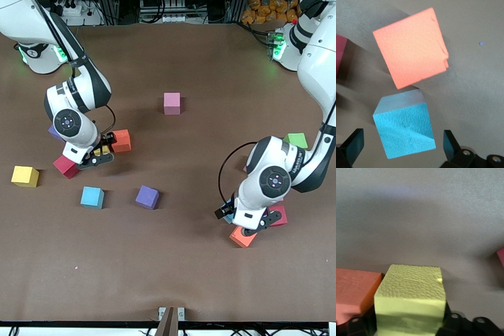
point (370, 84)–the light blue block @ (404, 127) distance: 8.6 centimetres
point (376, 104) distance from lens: 20.1 centimetres
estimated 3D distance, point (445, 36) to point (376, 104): 14.1 centimetres
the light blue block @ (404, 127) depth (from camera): 14.6 centimetres
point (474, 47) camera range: 19.6 centimetres
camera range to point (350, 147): 11.5 centimetres
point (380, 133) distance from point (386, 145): 1.7 centimetres
